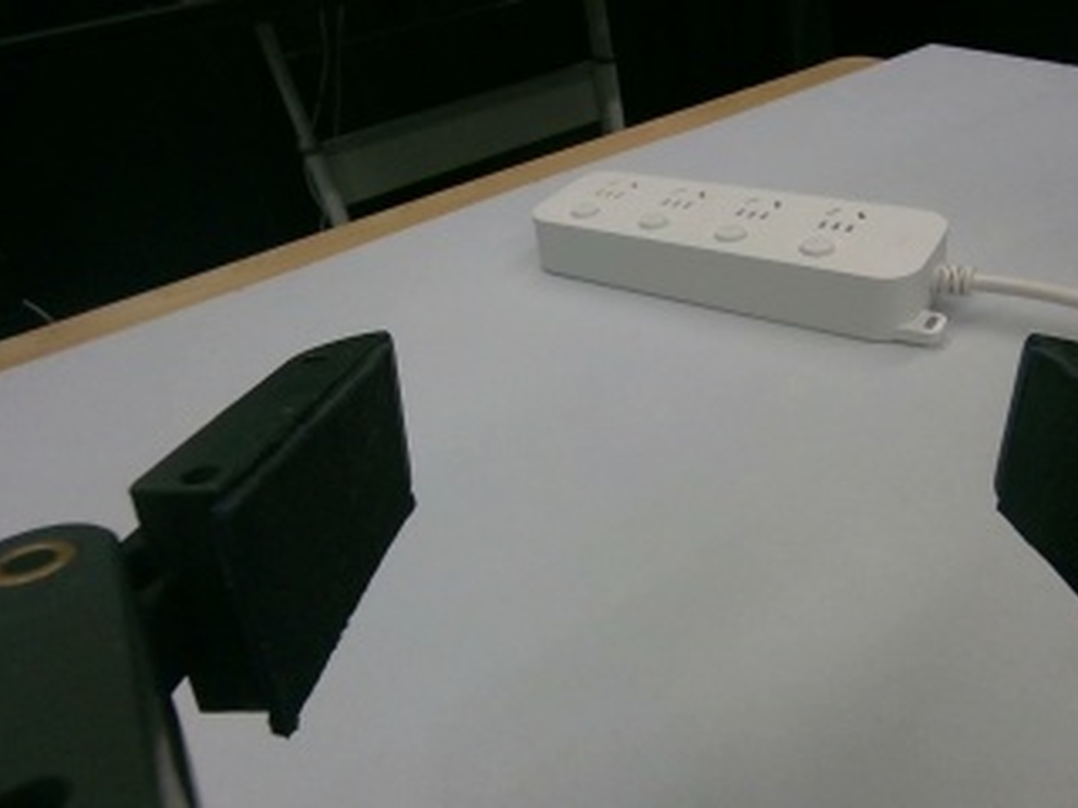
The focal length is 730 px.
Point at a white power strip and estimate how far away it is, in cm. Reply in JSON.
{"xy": [742, 250], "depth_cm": 32.3}
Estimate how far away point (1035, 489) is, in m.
0.094
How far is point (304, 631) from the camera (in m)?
0.078
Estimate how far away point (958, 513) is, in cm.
22.7
